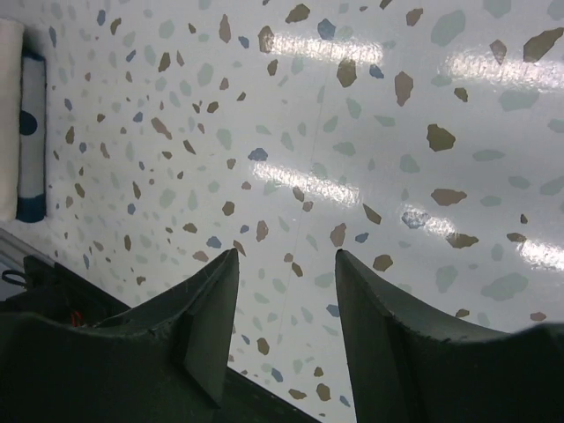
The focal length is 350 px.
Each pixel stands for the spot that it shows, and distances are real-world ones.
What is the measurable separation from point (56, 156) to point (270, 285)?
13.11 inches

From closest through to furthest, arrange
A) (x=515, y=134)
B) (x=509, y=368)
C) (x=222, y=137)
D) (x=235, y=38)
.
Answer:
(x=509, y=368) < (x=515, y=134) < (x=235, y=38) < (x=222, y=137)

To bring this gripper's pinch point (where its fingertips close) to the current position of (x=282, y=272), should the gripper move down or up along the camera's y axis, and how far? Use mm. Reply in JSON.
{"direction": "down", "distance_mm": 32}

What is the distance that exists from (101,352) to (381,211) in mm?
227

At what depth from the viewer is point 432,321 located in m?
0.08

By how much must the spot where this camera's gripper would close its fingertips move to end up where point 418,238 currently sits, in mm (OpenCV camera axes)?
(92, -3, 95)

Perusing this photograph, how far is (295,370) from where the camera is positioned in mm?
328

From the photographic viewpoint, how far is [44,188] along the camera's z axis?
46.6 cm

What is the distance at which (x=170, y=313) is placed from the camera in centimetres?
8.0

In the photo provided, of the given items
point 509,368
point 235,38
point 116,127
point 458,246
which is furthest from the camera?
point 116,127

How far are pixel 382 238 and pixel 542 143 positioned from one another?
4.47 inches

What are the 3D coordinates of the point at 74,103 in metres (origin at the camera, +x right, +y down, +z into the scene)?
(-0.247, -0.130, 0.394)

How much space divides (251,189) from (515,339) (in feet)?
0.90

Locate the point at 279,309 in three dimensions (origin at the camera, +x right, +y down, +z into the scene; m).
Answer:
(-0.009, 0.085, 0.320)

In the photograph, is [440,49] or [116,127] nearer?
[440,49]

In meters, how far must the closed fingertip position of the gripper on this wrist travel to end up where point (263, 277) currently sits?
0.18

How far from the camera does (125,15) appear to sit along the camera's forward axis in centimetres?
32.5

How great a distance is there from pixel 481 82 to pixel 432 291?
0.462ft

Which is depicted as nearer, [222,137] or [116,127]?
[222,137]

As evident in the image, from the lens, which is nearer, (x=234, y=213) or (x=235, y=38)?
(x=235, y=38)

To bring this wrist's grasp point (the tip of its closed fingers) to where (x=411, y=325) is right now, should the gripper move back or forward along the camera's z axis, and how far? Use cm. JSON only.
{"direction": "back", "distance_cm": 7.8}

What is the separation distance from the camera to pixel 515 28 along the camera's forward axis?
190 millimetres

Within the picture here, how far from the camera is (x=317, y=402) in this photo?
0.33 m

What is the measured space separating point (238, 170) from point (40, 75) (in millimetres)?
293

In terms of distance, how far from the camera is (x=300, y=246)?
293 mm

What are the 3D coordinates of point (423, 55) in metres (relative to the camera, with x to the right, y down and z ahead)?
(0.084, -0.101, 0.215)

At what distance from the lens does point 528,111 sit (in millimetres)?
196
